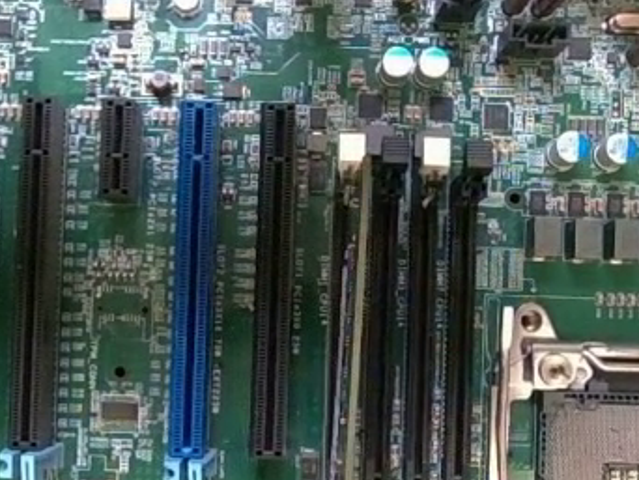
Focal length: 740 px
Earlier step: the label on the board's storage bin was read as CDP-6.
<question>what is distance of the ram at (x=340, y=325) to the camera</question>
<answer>roughly 0.191 meters</answer>
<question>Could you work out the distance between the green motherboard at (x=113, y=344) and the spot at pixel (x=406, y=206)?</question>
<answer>roughly 0.085 meters</answer>
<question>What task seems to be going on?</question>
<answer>Someone seems to be assembling or servicing a computer motherboard, perhaps working with its memory.</answer>
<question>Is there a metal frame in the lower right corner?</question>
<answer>Yes, there is a metal frame in the lower right corner.</answer>
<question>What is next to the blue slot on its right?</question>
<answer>A long black expansion slot is to the right of the blue slot.</answer>
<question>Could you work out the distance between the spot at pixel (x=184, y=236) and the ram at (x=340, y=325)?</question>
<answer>roughly 0.046 meters</answer>
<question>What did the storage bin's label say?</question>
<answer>The storage bin's label said CDP-6.</answer>
